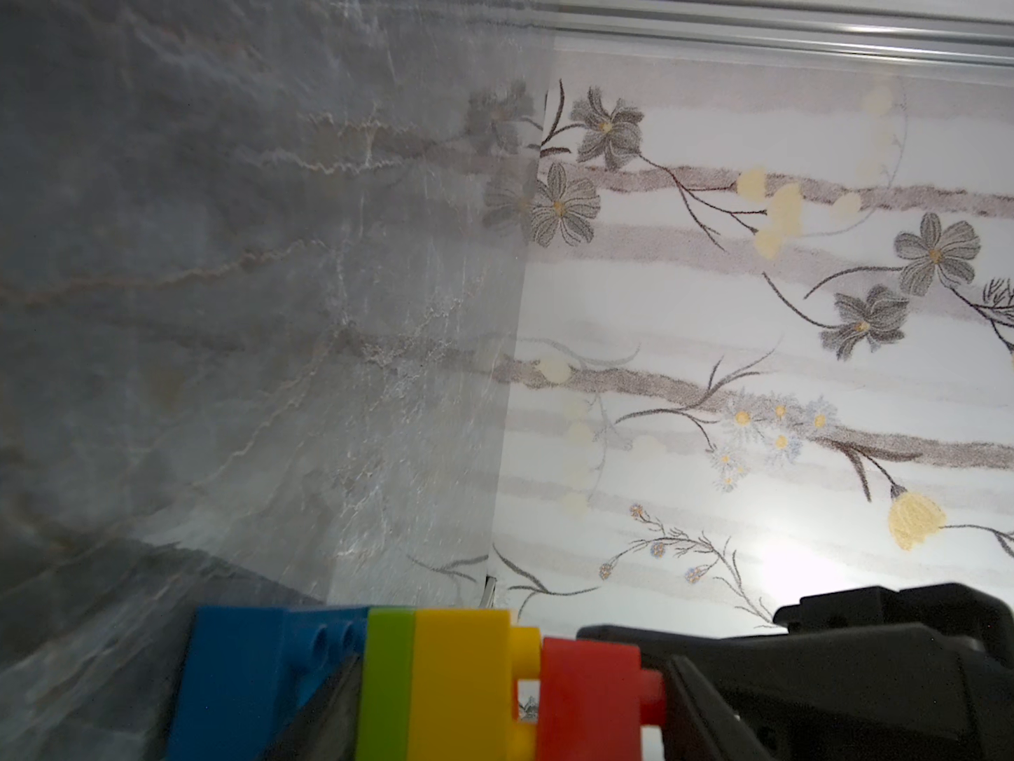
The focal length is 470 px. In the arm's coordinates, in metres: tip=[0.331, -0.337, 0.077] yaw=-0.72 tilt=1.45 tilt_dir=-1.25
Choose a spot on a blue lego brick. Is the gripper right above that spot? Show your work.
Blue lego brick: at (265, 655)
Spot straight below the gripper: (507, 682)
Offset right in the image ≈ -0.002 m
Offset up in the image ≈ 0.006 m
Image right, in the arm's axes = (cos(yaw), sin(yaw)) = (cos(-0.72), sin(-0.72)) = (0.752, -0.659)
Image up, in the arm's axes = (-sin(yaw), cos(yaw)) = (0.659, 0.752)
Move = offset right × image right + offset up × image up = -0.002 × (0.752, -0.659) + 0.006 × (0.659, 0.752) = (0.002, 0.006) m
Target = tip + move = (0.331, -0.337) + (0.002, 0.006) = (0.333, -0.331) m
Distance to move = √(0.002² + 0.006²) = 0.006 m
Lined up (within 0.02 m)? 0.006 < 0.02, so yes
